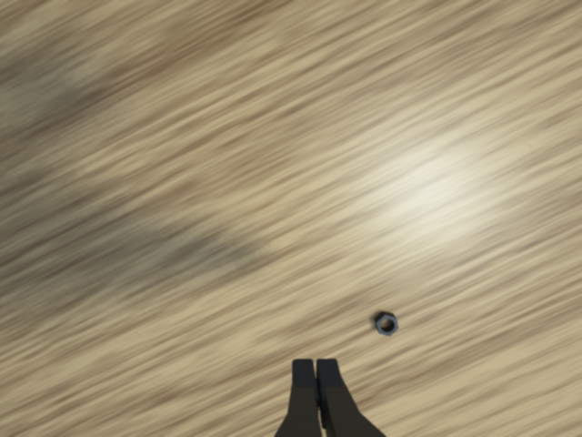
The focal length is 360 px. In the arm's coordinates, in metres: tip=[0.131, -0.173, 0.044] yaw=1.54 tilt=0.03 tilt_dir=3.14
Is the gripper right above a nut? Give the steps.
Nut: at (388, 329)
Spot straight below the gripper: (299, 267)
Gap right in the image ≈ 0.057 m
Gap up in the image ≈ -0.039 m
Image right, in the arm's axes = (cos(yaw), sin(yaw)) = (cos(1.54), sin(1.54)) = (0.031, 1.000)
Image up, in the arm's axes = (-sin(yaw), cos(yaw)) = (-1.000, 0.031)
Move = gap right × image right + gap up × image up = 0.057 × (0.031, 1.000) + (-0.039) × (-1.000, 0.031) = (0.041, 0.056) m
Goal = tip + move = (0.131, -0.173) + (0.041, 0.056) = (0.172, -0.117) m
Length of the move = √(0.041² + 0.056²) = 0.069 m
Lined up (within 0.02 m)? 0.069 ≥ 0.02, so no
